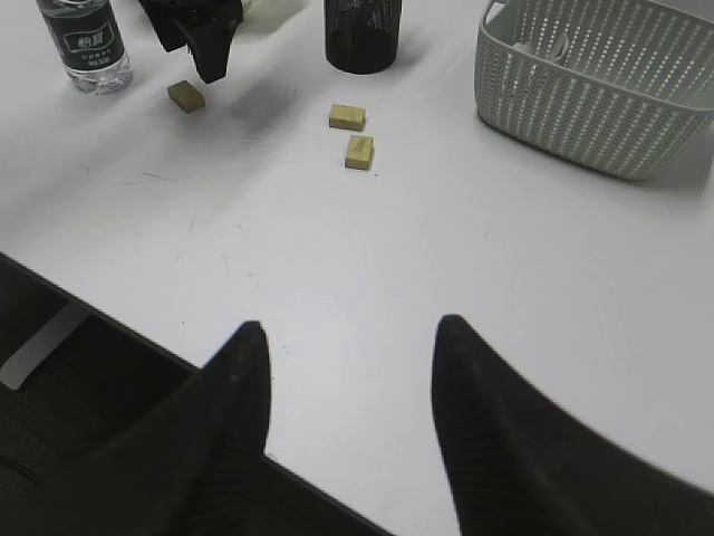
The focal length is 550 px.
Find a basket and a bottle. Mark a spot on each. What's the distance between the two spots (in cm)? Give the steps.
Basket: at (600, 83), depth: about 41.5 cm
Bottle: at (83, 25), depth: about 47.7 cm
Gap in the image plane: about 42.5 cm
Depth gap = 47.7 - 41.5 = 6.2 cm
Distance = sqrt(gap in the image plane^2 + depth gap^2) = sqrt(42.5^2 + 6.2^2) = 42.9 cm
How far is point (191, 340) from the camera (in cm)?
37.4
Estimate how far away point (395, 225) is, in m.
0.440
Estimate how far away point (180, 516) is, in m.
0.060
